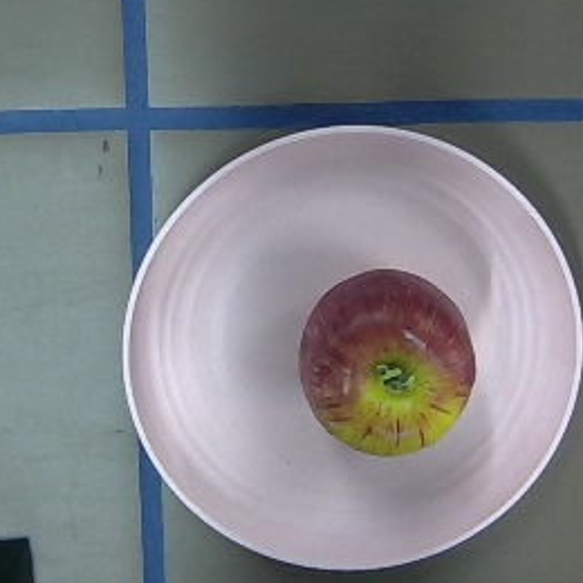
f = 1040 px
Measure the width of the plate @ (319, 205) from the image.
[a] 40.2 centimetres
[b] 19.9 centimetres
Answer: b
Jaw opening for the apple @ (384, 350)?
[a] 11.0 centimetres
[b] 17.5 centimetres
[c] 4.4 centimetres
[d] 6.9 centimetres
Answer: d
How far off is the apple @ (384, 350) from whoever took this picture?
[a] 40.6 centimetres
[b] 59.6 centimetres
Answer: a
i need the depth for the plate @ (319, 205)
[a] 46.2 centimetres
[b] 28.3 centimetres
[c] 123.1 centimetres
[d] 75.4 centimetres
Answer: a
